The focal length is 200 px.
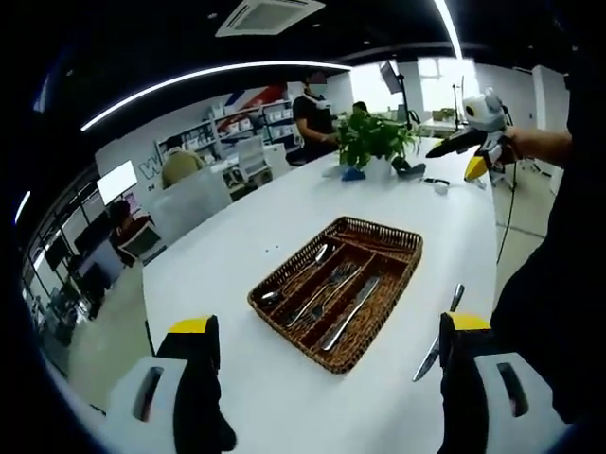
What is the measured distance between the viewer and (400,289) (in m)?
0.356

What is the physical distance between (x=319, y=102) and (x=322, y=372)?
1702 millimetres

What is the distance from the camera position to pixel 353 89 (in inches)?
185.13

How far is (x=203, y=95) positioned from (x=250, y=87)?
1.373m

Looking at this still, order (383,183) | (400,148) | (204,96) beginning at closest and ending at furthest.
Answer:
(400,148) < (383,183) < (204,96)

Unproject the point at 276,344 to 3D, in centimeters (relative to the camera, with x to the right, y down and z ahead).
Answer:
(-8.6, 21.5, 33.5)

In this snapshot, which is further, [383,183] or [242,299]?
[383,183]

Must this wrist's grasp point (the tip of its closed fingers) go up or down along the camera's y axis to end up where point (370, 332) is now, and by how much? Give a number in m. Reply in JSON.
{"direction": "down", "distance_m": 0.110}

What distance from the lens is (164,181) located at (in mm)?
1689

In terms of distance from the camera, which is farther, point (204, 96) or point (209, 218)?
point (204, 96)

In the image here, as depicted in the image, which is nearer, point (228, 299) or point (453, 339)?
point (453, 339)

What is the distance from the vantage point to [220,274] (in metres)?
0.549

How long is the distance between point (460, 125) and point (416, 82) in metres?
2.674

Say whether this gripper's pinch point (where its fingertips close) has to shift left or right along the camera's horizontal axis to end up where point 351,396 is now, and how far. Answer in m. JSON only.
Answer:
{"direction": "right", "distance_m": 0.049}

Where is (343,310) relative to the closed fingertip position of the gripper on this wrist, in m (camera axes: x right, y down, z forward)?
(0.045, 0.102, 0.248)

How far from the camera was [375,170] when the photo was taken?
0.856 m

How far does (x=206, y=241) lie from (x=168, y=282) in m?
0.250

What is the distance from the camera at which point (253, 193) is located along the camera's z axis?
3.670 feet

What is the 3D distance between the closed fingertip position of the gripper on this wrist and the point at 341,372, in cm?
22.5

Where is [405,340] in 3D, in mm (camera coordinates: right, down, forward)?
(147, 187, 291)

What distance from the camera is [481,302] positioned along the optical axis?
0.293 m

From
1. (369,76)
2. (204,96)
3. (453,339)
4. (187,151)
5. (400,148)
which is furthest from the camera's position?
(369,76)

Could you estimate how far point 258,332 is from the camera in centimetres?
36.4

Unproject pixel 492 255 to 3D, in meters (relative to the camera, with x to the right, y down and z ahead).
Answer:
(0.440, 0.059, 0.372)

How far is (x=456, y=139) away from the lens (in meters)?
0.308

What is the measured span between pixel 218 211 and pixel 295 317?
90.4 cm

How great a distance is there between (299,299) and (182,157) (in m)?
2.214
